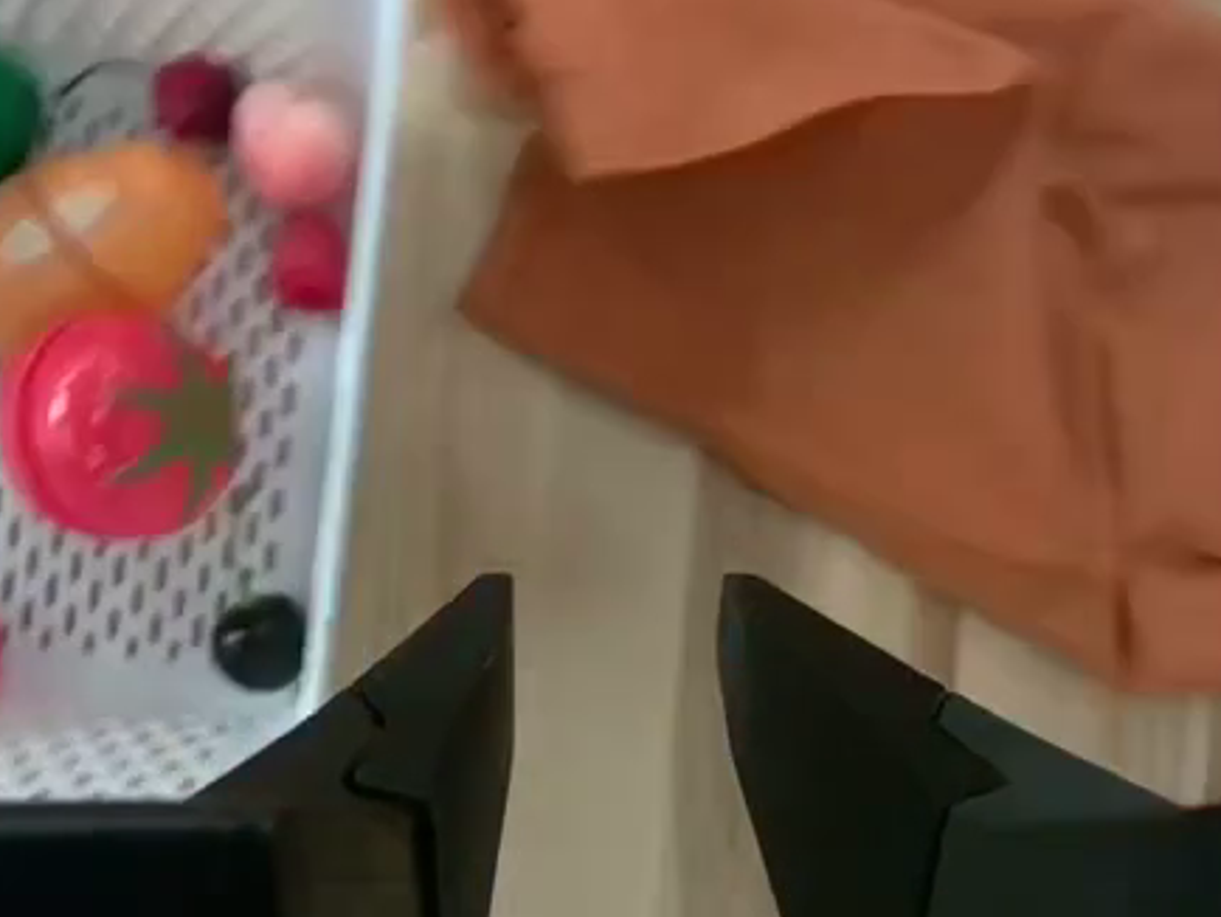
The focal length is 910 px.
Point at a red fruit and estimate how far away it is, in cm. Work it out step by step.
Position in the image: (122, 451)
Edge pixels: (119, 316), (119, 535)
Size in the image = 535 - 316 = 219 px
True size: about 5.0 cm
Depth = focal length * true size / size in the image = 910 * 5.0 / 219 = 20.8 cm
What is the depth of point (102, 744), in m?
0.24
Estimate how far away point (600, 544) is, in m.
0.27
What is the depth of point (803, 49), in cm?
21.3
